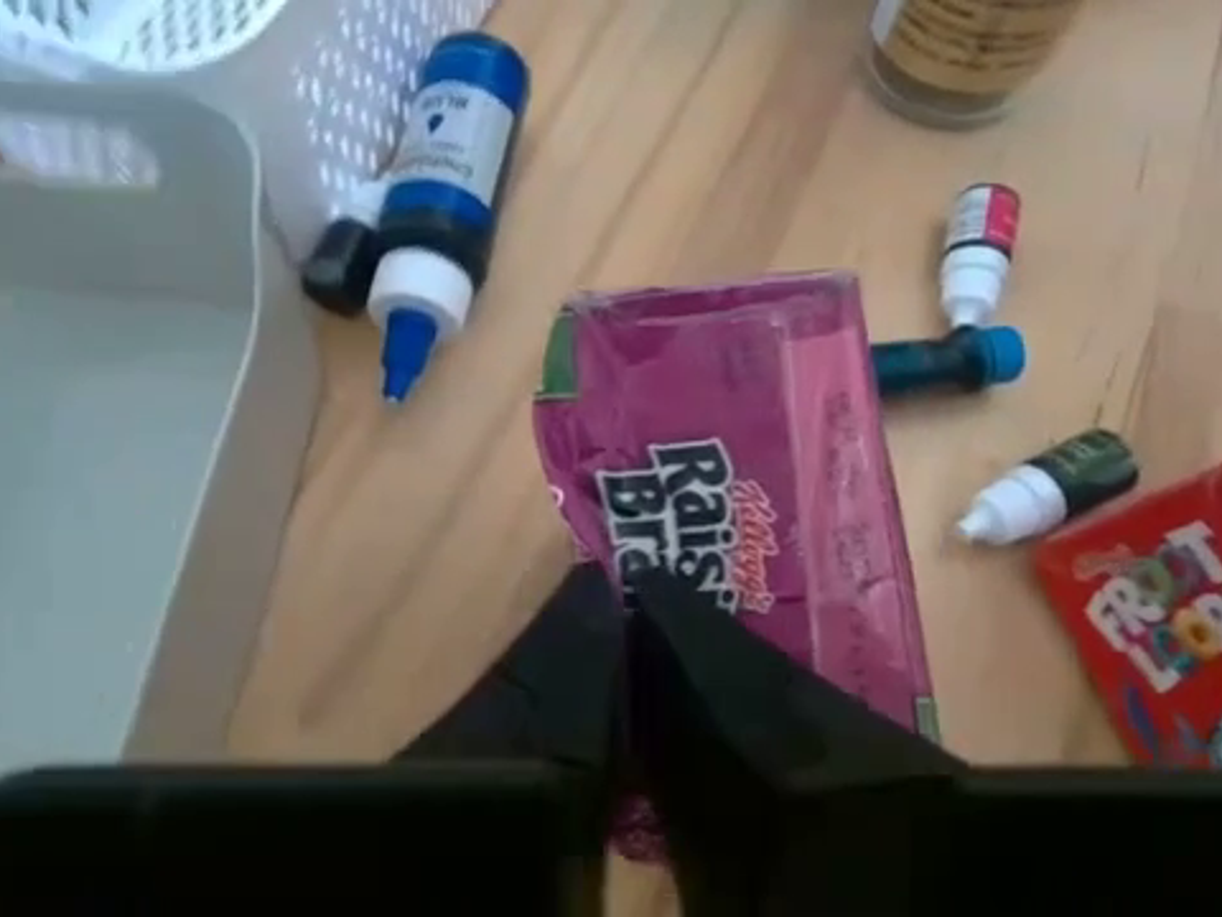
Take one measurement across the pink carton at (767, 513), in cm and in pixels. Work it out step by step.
Actual size ≈ 4.2 cm
Edge pixels: (580, 548), (895, 490)
Apparent size = √((895 − 580)² + (548 − 490)²) = 320 px
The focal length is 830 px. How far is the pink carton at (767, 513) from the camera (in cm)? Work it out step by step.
Distance = focal length × actual size ÷ apparent size = 830 × 4.2 ÷ 320 = 10.9 cm
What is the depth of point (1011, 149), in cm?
25.5
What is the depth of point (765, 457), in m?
0.105
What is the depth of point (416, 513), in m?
0.220
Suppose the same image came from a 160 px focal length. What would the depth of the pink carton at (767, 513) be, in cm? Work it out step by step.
Distance = focal length × actual size ÷ apparent size = 160 × 4.2 ÷ 320 = 2.1 cm
